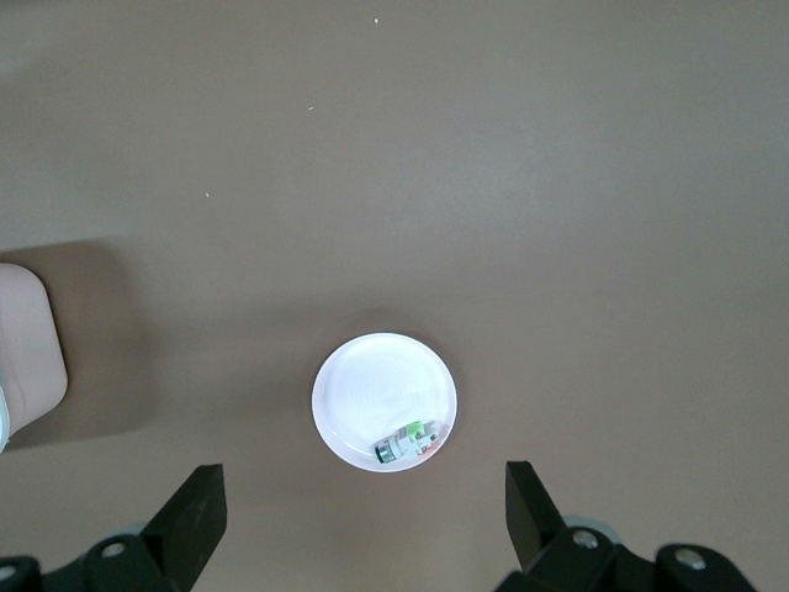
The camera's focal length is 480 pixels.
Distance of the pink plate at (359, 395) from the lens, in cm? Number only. 61.9
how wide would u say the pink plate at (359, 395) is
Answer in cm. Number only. 18.5
